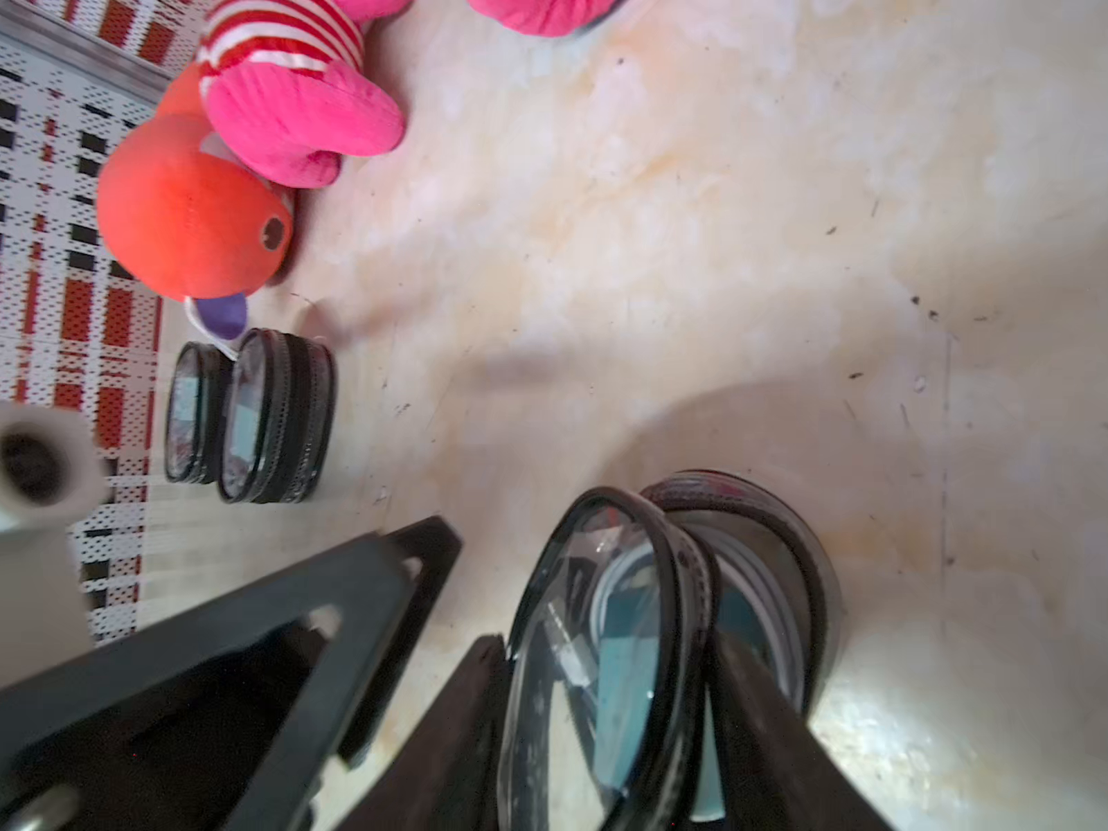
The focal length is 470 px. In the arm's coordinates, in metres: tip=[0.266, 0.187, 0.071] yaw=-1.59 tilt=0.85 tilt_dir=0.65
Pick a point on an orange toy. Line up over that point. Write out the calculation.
Orange toy: pixel (192, 217)
Where the gripper would land: (723, 609)
Gap right in the image ≈ -0.288 m
Gap up in the image ≈ 0.182 m
Image right, in the arm's axes = (cos(yaw), sin(yaw)) = (cos(-1.59), sin(-1.59)) = (-0.019, -1.000)
Image up, in the arm's axes = (-sin(yaw), cos(yaw)) = (1.000, -0.019)
Move = gap right × image right + gap up × image up = -0.288 × (-0.019, -1.000) + 0.182 × (1.000, -0.019) = (0.187, 0.285) m
Goal = tip + move = (0.266, 0.187) + (0.187, 0.285) = (0.453, 0.472) m
Distance to move = √(0.187² + 0.285²) = 0.341 m
Lined up already (within 0.02 m)? 0.341 ≥ 0.02, so no
